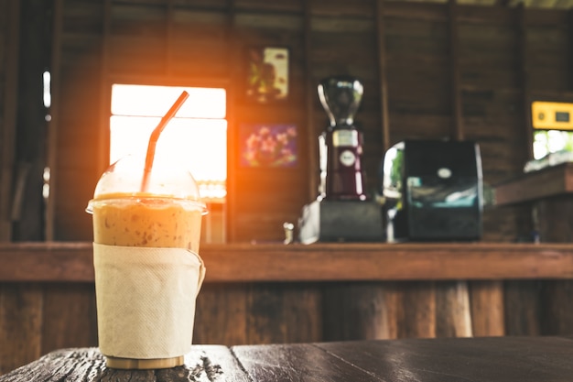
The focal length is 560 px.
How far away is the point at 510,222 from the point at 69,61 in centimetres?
454

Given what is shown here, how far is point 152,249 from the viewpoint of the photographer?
0.79 meters

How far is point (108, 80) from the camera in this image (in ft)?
17.0

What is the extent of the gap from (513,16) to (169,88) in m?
3.66

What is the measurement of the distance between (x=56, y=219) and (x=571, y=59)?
5.48 metres

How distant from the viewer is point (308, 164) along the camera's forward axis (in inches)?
212

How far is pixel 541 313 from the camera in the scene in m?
2.15

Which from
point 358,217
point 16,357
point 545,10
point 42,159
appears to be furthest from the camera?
point 545,10

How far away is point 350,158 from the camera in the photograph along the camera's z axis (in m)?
2.24

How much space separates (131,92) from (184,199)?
4758mm

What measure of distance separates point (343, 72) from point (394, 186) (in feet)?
11.0

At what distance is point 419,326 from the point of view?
6.70 feet

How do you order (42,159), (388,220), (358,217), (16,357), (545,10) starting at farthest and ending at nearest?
(545,10) → (42,159) → (388,220) → (358,217) → (16,357)

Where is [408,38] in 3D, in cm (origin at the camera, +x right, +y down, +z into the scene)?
(126, -158, 582)

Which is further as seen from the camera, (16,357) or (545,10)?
(545,10)

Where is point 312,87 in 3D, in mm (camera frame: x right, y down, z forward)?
(254, -1005, 5492)

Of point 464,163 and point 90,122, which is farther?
point 90,122

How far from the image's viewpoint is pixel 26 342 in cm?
184

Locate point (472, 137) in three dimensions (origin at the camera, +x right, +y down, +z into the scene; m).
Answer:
(1.89, -0.54, 5.73)

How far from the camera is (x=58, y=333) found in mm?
1871

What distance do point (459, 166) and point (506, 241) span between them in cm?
341

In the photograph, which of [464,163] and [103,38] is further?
[103,38]

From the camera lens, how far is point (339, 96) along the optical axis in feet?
7.52
